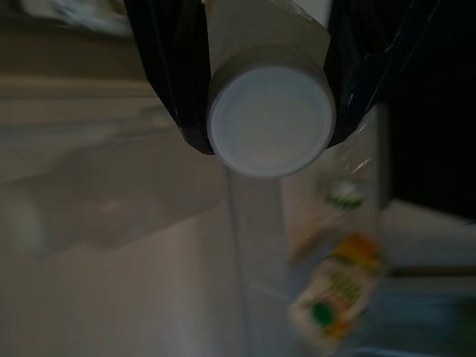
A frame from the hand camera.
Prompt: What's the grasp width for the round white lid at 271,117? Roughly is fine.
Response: 3 centimeters

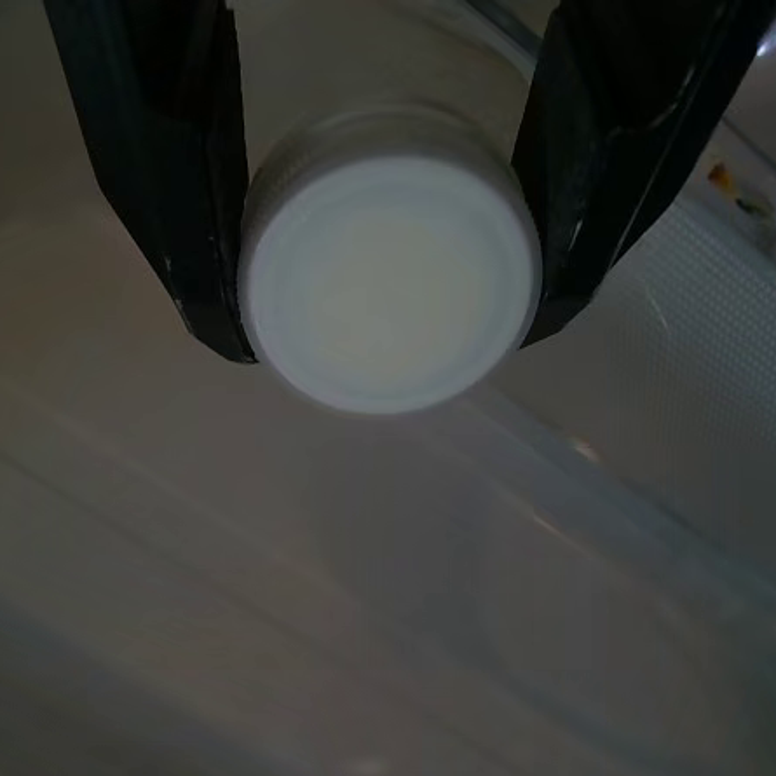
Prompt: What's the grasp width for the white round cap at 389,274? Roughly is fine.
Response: 3 centimeters

